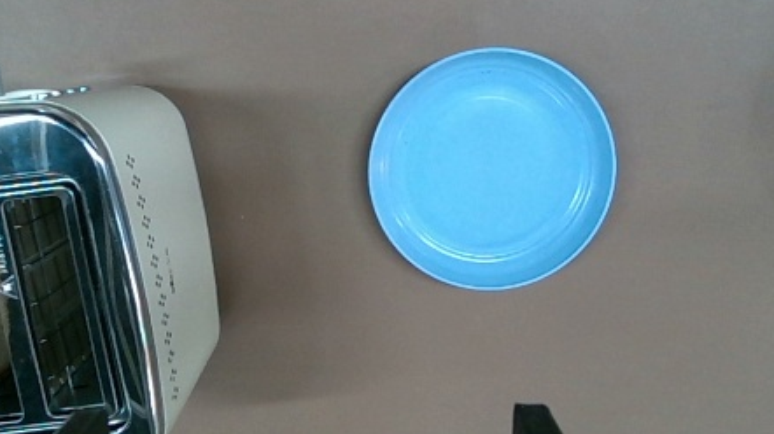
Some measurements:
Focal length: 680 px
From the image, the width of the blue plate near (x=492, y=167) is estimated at 20.1 cm.
